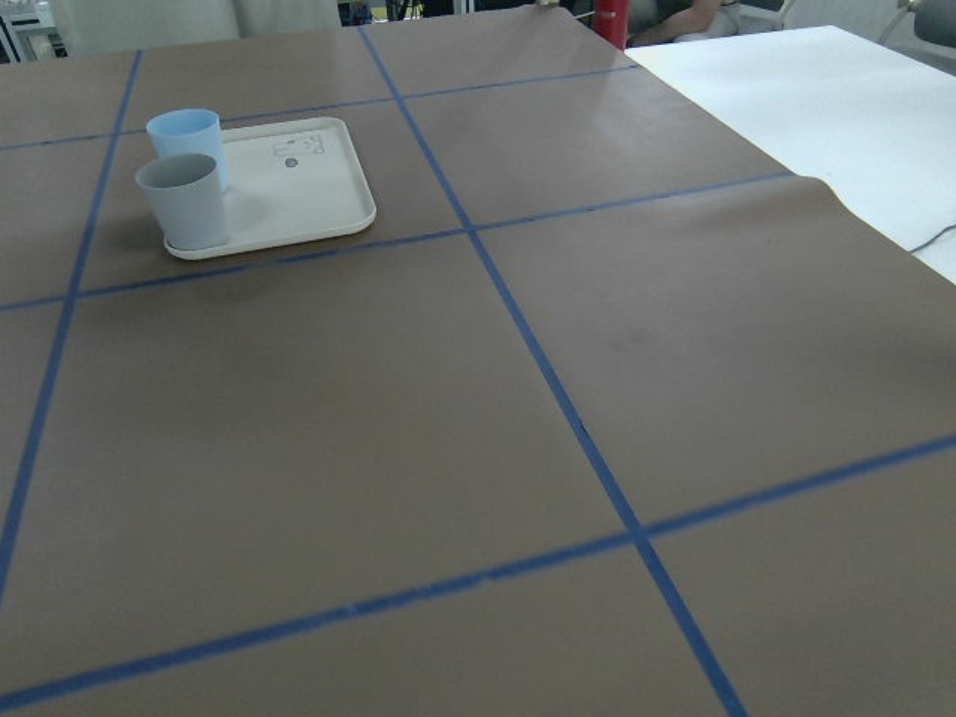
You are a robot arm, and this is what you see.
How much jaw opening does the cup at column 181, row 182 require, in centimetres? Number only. 6.7
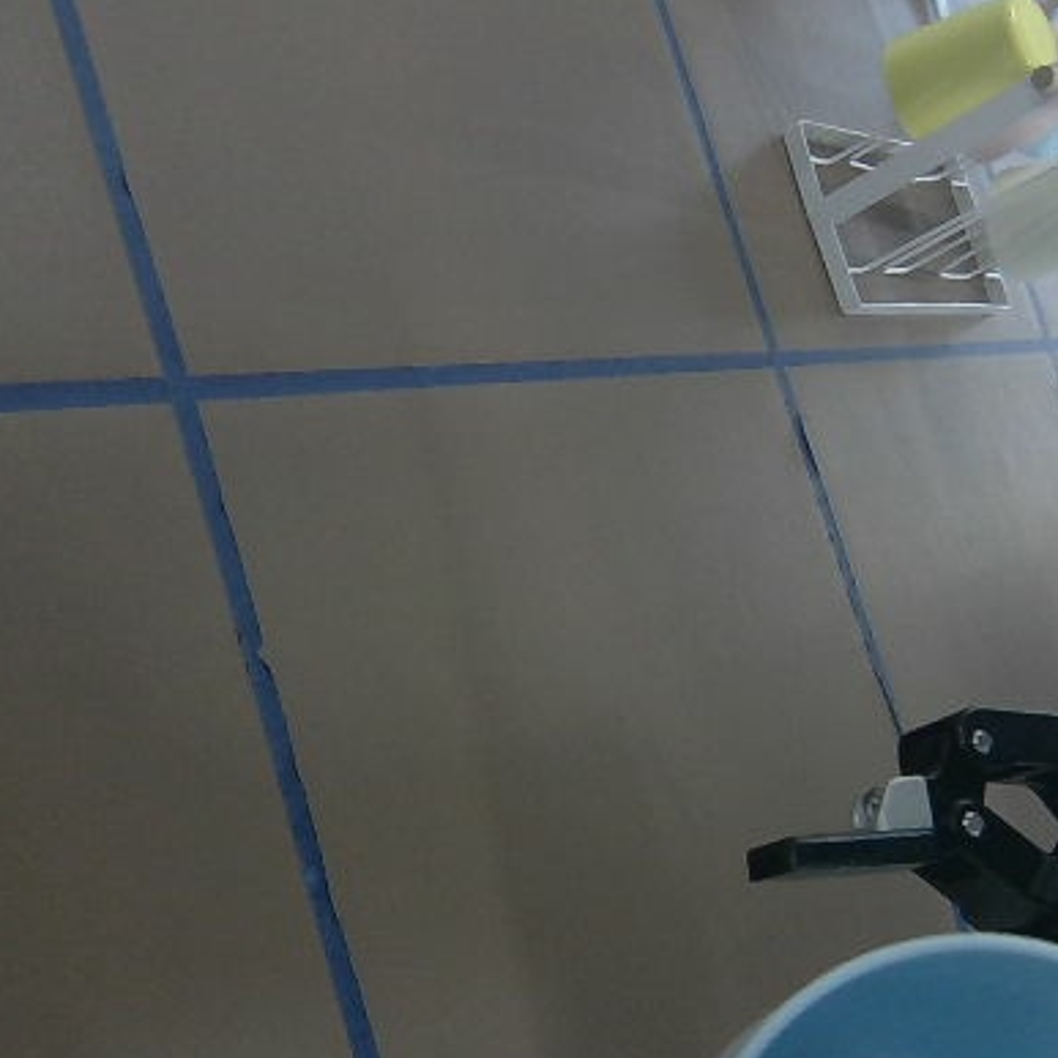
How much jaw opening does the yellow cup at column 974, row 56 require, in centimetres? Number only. 5.8
